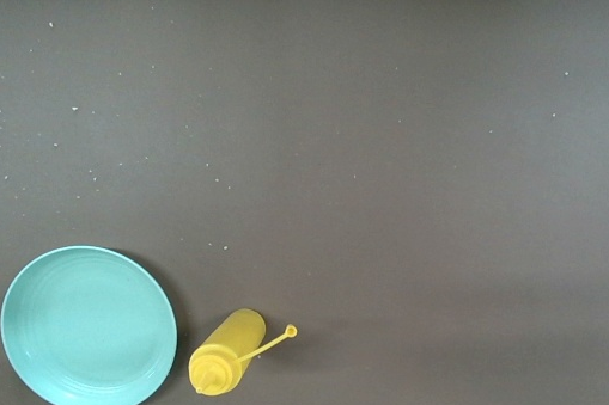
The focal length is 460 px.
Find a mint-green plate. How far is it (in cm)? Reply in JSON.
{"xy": [89, 327], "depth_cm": 54.2}
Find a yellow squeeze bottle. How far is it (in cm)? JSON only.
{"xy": [218, 363], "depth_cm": 40.3}
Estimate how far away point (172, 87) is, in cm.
50.5
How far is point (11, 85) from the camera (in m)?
0.502
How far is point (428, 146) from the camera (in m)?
0.519
